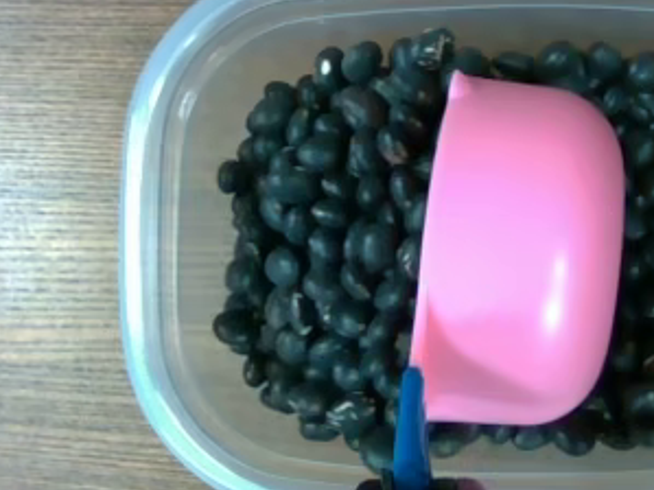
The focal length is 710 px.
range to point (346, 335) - 0.163 meters
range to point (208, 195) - 0.172 meters
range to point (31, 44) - 0.240 meters
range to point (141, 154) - 0.154 meters
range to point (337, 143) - 0.165 meters
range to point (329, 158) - 0.165 meters
